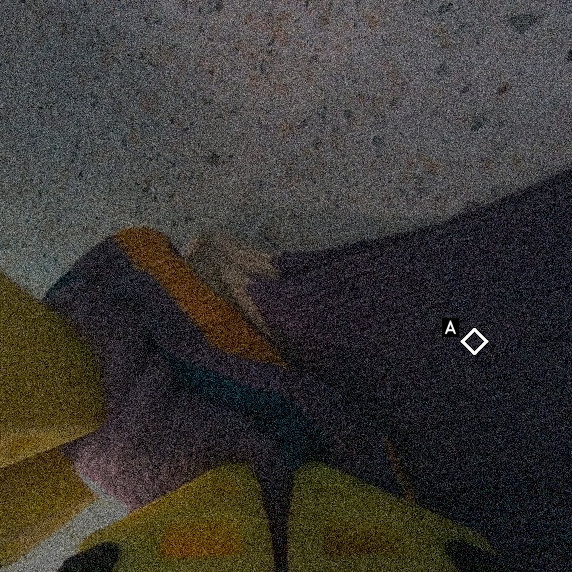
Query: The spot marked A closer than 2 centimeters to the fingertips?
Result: No
